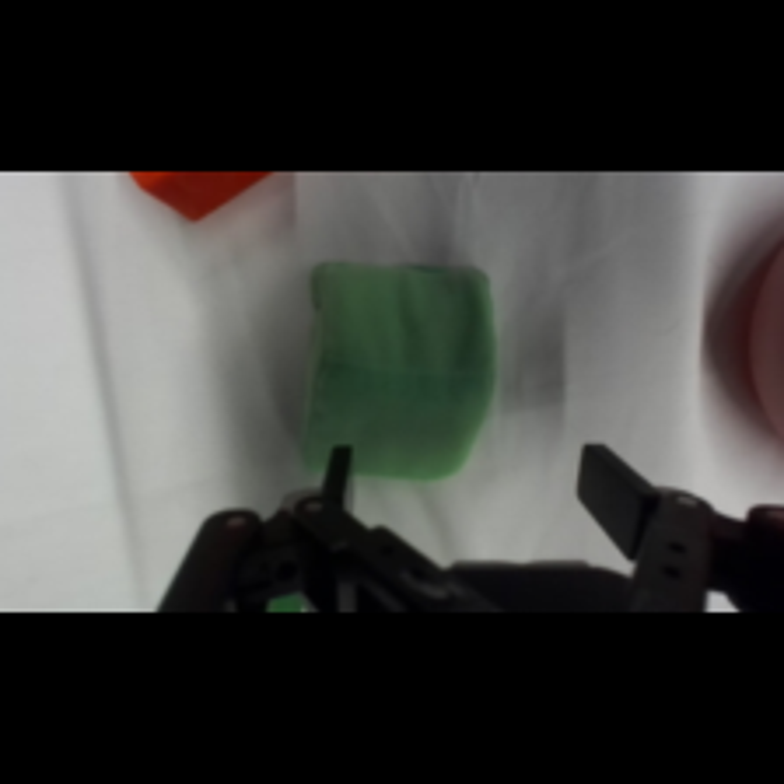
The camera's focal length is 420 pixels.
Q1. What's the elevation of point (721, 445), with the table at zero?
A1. Its height is 0.0 centimetres.

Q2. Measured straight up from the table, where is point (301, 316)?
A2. It's 0.0 centimetres up.

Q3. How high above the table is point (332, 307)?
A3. It's 2.8 centimetres up.

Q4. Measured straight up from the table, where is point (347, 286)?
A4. It's 2.1 centimetres up.

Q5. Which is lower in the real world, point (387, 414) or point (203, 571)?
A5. Point (387, 414) is lower.

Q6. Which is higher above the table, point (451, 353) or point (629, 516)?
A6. It's point (629, 516).

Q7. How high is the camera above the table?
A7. The camera is at 20.1 centimetres.

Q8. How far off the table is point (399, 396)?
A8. It's 3.9 centimetres up.

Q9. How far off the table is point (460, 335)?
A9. It's 3.2 centimetres up.

